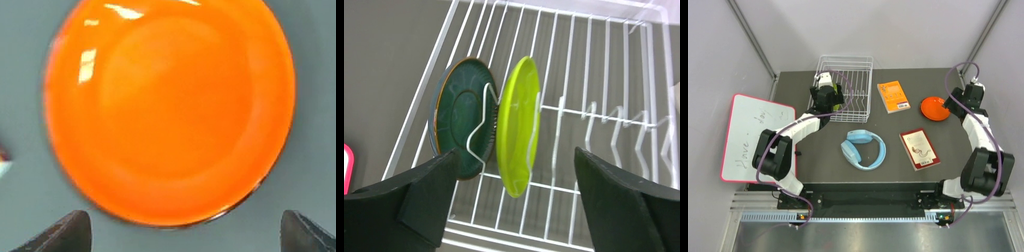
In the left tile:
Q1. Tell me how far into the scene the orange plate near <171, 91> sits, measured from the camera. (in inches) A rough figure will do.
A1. 11

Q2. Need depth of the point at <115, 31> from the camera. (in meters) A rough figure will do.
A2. 0.30

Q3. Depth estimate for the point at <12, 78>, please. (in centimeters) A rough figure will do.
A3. 34

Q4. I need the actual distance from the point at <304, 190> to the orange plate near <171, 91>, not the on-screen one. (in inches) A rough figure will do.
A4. 4

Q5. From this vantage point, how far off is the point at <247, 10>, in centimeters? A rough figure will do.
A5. 27

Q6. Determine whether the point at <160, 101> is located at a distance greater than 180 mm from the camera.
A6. yes

